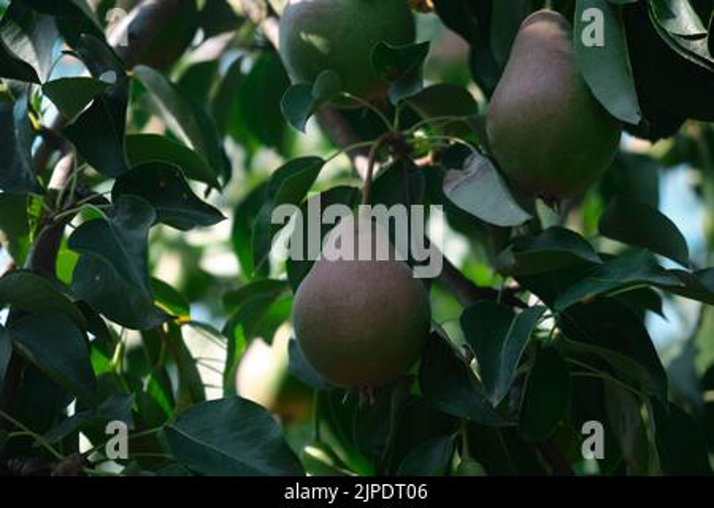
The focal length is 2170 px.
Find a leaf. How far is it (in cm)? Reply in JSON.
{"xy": [102, 111], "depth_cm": 105.8}
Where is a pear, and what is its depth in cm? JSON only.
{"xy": [549, 115], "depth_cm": 101.8}
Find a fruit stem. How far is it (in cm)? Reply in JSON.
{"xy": [372, 164], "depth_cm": 109.5}
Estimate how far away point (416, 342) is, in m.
1.024
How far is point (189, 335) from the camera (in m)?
1.216
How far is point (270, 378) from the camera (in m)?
1.437
